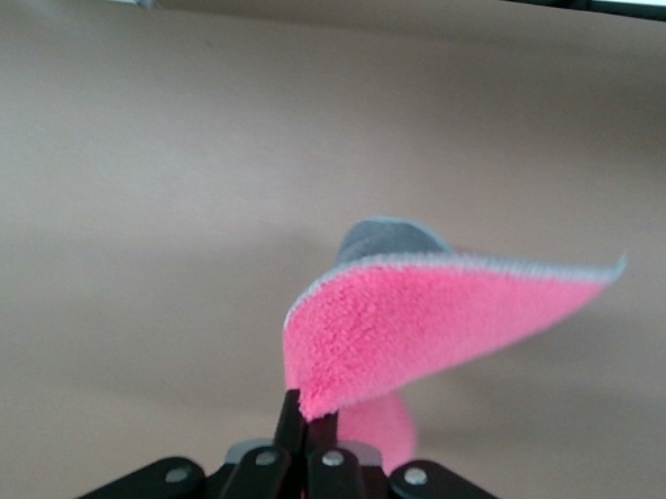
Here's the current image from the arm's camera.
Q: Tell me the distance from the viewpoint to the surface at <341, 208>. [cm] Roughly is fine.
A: 42 centimeters.
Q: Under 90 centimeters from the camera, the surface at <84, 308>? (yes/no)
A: Yes.
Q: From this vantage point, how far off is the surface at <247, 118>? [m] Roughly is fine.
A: 0.43 meters.
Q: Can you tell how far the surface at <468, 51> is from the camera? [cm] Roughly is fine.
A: 41 centimeters.
